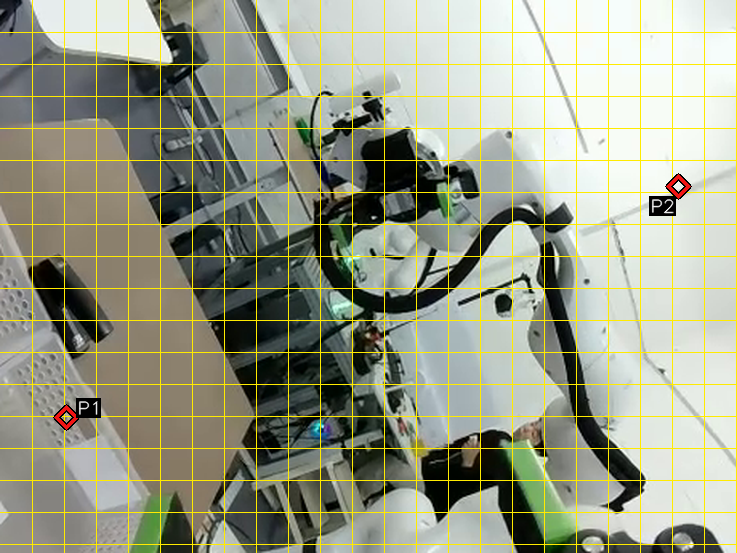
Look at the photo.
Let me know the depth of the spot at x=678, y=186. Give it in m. 3.48 metres
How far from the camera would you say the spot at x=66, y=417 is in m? 0.51 metres
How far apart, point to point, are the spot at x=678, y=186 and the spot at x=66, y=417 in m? 3.87 metres
